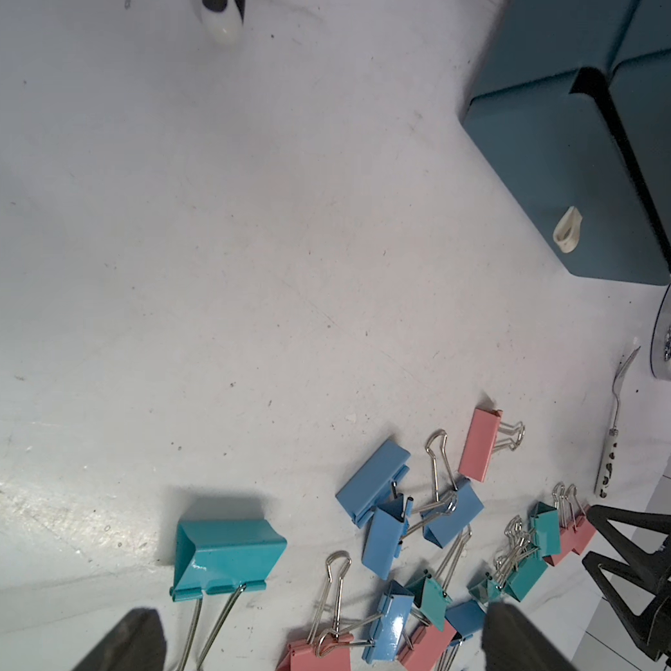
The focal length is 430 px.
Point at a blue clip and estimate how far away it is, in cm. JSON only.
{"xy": [385, 468], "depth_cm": 27.3}
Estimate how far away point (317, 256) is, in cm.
22.0
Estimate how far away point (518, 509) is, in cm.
42.5
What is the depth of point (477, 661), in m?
0.46
